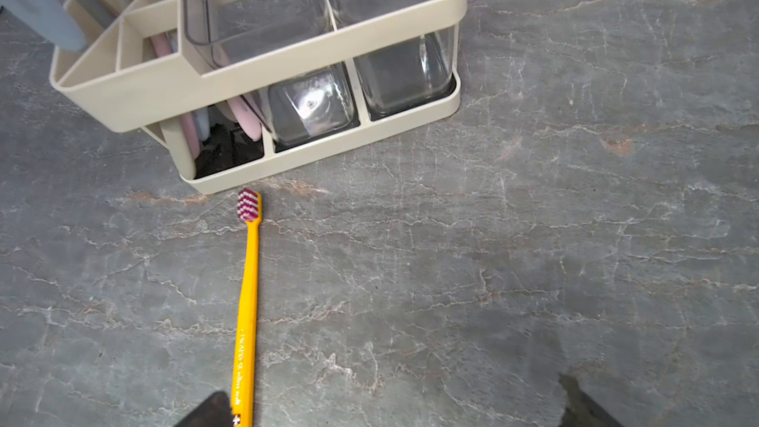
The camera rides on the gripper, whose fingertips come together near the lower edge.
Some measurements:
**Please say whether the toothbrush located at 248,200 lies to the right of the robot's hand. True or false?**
false

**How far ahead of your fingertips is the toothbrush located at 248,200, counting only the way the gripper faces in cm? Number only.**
16.9

